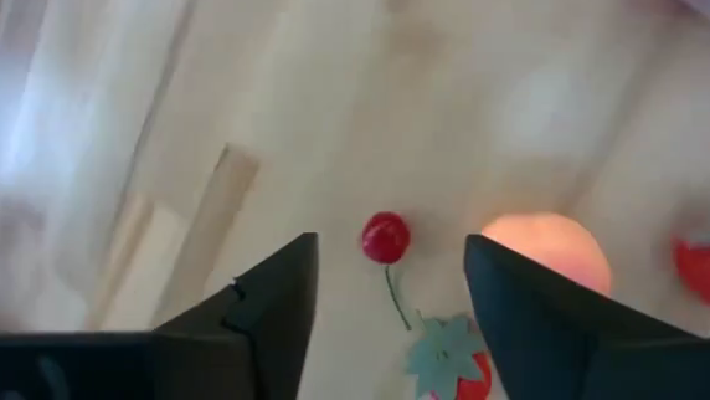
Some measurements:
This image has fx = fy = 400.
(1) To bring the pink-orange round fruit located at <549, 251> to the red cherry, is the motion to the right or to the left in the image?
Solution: left
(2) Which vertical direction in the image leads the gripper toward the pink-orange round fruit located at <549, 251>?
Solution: down
